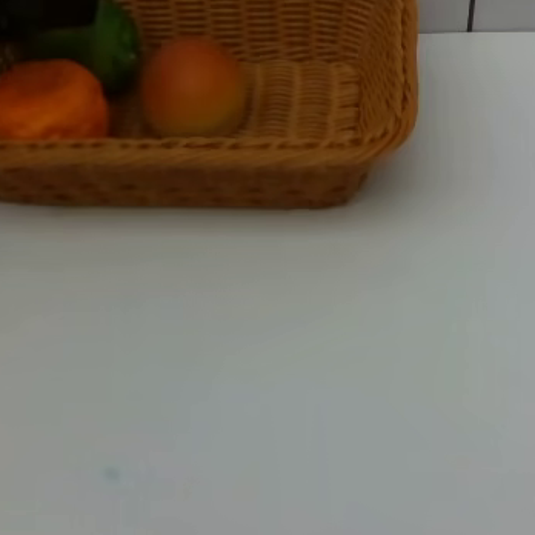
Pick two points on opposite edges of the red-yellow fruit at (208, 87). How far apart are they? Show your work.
True size ~ 6.4 cm
Endpoints: (142, 87), (246, 87)
Size in pixels = 246 - 142 = 104 px
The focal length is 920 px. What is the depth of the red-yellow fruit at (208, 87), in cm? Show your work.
Depth = focal length * true size / size in pixels = 920 * 6.4 / 104 = 56.6 cm
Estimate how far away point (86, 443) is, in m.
0.452
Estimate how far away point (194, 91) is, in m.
0.554
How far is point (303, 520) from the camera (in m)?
0.412
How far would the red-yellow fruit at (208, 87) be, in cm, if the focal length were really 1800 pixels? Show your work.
Depth = focal length * true size / size in pixels = 1800 * 6.4 / 104 = 110.8 cm
